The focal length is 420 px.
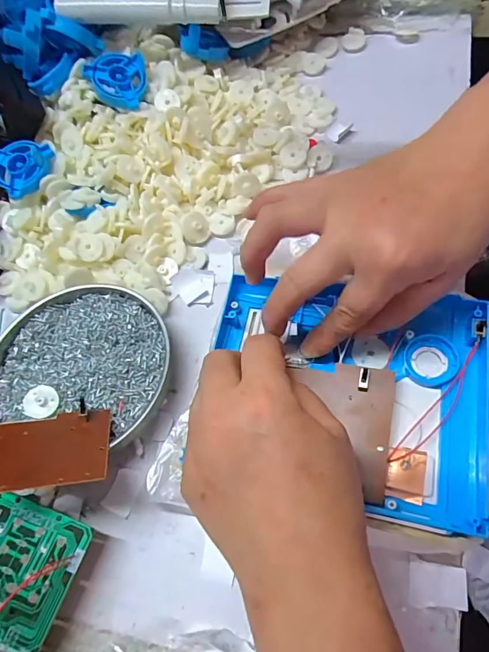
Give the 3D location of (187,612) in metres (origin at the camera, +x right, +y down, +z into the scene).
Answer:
(-0.034, 0.170, 0.248)

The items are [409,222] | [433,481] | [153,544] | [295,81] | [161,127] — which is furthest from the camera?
[295,81]

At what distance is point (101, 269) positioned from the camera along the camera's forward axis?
0.34 meters

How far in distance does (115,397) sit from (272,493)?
0.532ft

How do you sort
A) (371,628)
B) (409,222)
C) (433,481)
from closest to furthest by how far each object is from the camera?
1. (371,628)
2. (409,222)
3. (433,481)

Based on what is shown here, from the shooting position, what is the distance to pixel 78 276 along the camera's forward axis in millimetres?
331

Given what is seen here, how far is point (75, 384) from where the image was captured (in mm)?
307

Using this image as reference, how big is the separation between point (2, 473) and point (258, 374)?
15.2cm

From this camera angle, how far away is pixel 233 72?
41.4 cm

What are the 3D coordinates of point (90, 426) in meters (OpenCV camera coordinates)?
(-0.102, 0.066, 0.276)

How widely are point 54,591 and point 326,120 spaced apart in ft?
1.37

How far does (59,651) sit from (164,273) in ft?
0.85

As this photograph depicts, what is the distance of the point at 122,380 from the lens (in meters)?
0.30

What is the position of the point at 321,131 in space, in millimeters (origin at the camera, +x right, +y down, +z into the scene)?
(71, -181, 387)

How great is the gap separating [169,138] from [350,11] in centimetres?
25.4

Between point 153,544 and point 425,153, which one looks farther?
point 153,544

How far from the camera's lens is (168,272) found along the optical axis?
341mm

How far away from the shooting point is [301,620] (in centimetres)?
15.8

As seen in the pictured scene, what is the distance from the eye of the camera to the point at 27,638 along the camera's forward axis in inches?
8.95

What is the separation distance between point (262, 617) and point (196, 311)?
21.3 cm

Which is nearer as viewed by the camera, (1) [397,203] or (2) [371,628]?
(2) [371,628]

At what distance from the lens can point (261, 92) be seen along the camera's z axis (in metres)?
0.40
